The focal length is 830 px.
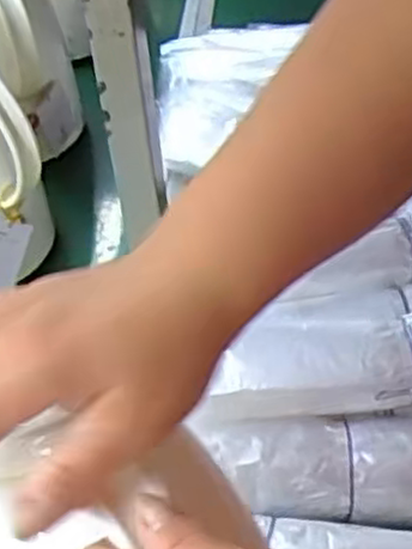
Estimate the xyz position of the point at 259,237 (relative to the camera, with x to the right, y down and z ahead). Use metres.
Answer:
(0.021, -0.014, 0.325)

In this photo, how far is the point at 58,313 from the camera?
29.3 centimetres

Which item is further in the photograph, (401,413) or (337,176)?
(401,413)

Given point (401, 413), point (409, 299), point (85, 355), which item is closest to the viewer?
point (85, 355)

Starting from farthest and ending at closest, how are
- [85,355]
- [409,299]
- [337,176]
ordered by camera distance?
[409,299], [337,176], [85,355]

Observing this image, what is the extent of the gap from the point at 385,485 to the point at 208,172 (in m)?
0.317

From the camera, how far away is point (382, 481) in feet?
1.832

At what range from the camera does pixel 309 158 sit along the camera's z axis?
0.330 m

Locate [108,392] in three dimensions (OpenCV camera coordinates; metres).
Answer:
(-0.034, 0.042, 0.289)

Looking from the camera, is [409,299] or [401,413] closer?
[401,413]

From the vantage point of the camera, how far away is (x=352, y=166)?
1.100 ft

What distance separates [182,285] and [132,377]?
0.040 meters

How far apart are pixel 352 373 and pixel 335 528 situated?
105 mm

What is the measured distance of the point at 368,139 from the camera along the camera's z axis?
0.333 m

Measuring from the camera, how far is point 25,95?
831 millimetres

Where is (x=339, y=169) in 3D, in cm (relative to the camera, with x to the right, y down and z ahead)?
(5.3, -4.2, 33.3)

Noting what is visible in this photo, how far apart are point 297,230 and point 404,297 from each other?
348mm

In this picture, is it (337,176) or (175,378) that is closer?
(175,378)

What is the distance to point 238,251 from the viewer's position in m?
0.322

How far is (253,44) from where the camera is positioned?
1.052 metres

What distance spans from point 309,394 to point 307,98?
0.282 m

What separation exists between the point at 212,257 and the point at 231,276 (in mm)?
10

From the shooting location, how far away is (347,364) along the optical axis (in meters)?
0.574
